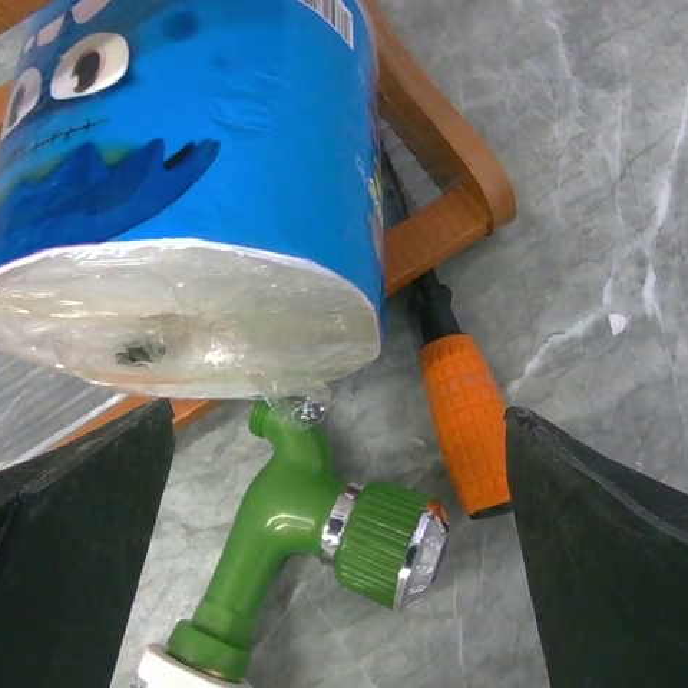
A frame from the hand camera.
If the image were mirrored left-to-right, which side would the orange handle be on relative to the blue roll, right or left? left
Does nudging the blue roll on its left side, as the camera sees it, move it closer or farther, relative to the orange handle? closer
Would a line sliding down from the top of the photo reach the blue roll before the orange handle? yes
